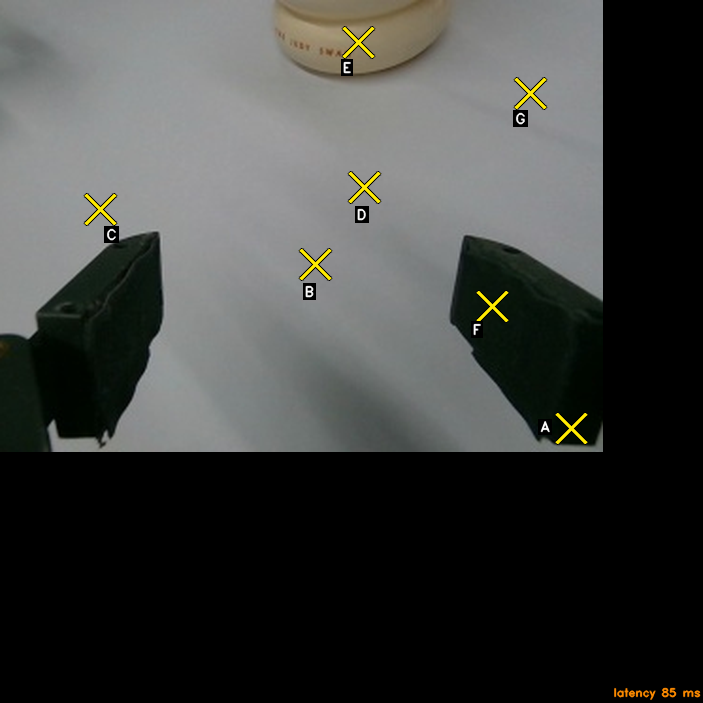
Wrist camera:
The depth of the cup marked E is 21 cm.
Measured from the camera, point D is 19 cm away.
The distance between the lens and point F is 9 cm.
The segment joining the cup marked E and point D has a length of 8 cm.
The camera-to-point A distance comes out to 7 cm.
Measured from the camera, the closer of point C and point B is point B.
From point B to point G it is 14 cm.
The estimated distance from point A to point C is 20 cm.
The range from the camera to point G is 21 cm.
